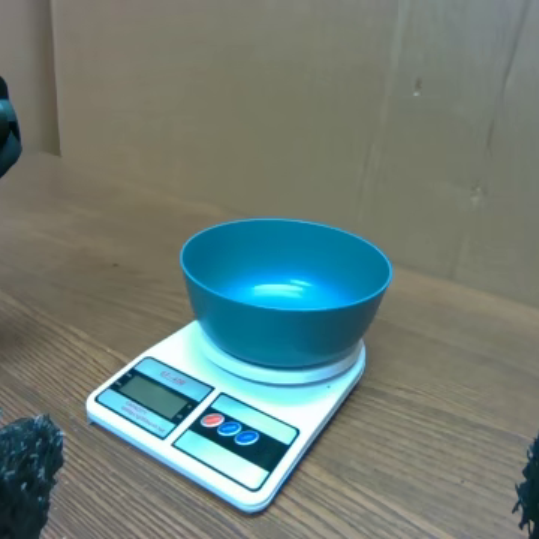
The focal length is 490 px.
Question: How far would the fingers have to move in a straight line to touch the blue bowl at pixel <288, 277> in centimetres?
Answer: 37.2

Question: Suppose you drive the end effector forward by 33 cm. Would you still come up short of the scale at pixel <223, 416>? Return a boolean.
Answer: false

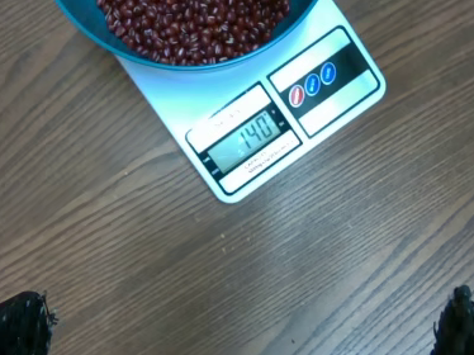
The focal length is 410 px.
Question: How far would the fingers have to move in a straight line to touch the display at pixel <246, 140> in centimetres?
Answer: 21.5

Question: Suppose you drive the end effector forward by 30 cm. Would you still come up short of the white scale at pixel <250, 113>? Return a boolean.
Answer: false

